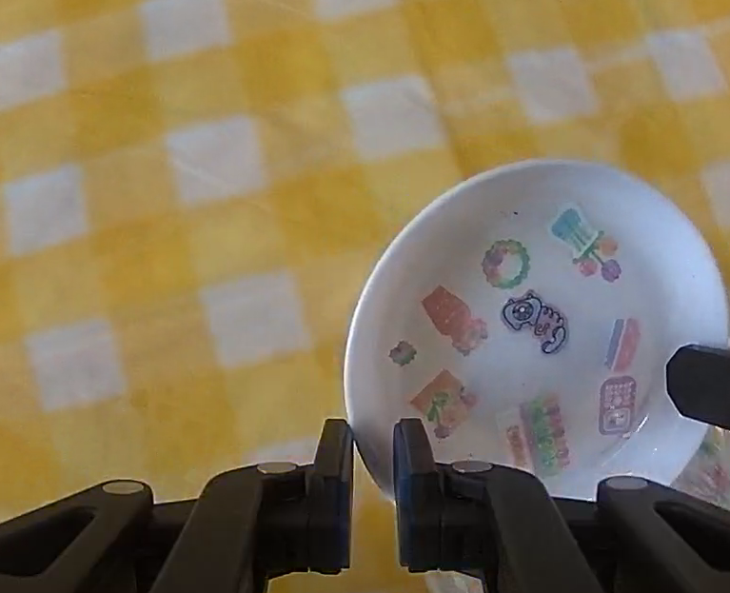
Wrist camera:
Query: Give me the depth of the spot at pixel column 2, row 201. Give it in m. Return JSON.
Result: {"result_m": 0.23}
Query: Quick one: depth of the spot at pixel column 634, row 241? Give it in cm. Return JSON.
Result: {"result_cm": 17}
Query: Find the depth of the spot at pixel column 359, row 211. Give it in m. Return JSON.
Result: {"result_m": 0.24}
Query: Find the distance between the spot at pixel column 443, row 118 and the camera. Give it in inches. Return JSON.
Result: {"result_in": 10}
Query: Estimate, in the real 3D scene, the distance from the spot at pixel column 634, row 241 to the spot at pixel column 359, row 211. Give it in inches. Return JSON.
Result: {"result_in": 4}
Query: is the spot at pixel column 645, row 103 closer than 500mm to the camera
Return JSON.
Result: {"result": true}
